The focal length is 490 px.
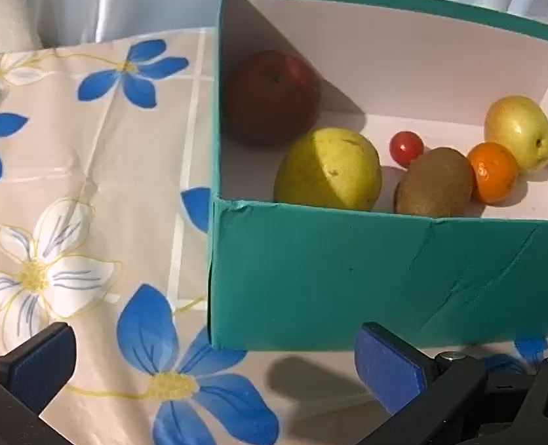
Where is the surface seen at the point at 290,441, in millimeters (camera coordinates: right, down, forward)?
(10, 103, 216)

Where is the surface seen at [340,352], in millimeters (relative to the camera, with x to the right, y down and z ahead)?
(36, 68, 250)

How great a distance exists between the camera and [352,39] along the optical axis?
0.33m

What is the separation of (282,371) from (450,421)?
171 millimetres

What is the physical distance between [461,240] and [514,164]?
17.7 cm

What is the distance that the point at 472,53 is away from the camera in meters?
0.34

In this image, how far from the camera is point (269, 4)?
0.31m

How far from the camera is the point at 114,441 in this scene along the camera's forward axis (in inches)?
8.01

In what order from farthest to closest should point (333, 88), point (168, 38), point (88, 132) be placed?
point (168, 38) > point (333, 88) > point (88, 132)

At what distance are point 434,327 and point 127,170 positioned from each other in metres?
0.22

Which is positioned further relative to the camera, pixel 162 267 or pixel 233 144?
pixel 233 144

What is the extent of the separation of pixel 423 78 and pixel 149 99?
0.713 feet

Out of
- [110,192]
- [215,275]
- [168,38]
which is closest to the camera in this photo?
[215,275]

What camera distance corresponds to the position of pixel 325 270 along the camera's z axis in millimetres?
189

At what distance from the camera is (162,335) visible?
0.801 feet

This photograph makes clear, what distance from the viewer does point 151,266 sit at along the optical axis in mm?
272

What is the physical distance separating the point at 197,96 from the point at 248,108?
0.09 m

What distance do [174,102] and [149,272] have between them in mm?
161

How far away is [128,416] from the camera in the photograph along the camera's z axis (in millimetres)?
213

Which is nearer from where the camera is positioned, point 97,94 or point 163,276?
point 163,276

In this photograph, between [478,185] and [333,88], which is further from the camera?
[333,88]

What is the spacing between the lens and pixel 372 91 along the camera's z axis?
14.52 inches

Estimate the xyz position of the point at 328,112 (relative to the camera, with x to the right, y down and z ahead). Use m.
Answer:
(0.044, -0.087, 0.381)
